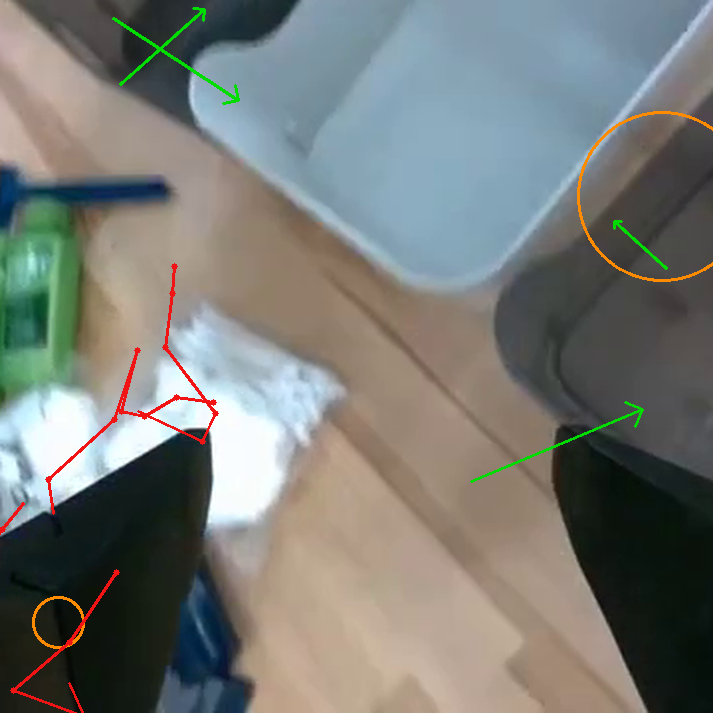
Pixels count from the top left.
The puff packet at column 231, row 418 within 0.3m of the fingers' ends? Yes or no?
yes
